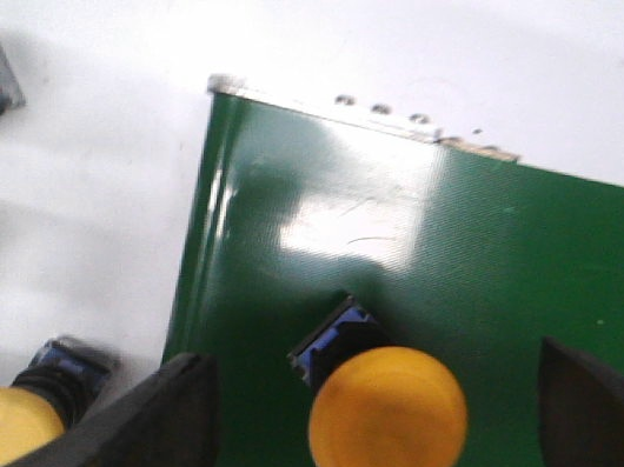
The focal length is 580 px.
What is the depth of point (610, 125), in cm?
29.0
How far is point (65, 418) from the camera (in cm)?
21.3
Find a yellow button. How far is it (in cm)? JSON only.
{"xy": [389, 420], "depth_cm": 13.8}
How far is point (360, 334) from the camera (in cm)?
18.8
